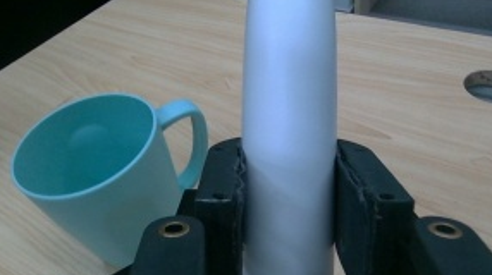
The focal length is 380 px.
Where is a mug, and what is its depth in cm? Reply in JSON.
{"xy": [100, 171], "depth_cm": 27.4}
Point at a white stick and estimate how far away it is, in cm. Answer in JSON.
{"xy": [288, 128], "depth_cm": 8.8}
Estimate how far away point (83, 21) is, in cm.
56.2
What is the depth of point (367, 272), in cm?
7.6
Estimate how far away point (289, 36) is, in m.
0.09
